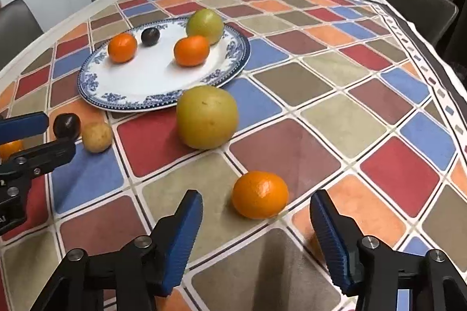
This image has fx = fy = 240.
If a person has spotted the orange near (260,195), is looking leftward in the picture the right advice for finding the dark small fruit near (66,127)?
Yes
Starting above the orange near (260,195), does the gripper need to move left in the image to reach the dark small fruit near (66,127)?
Yes
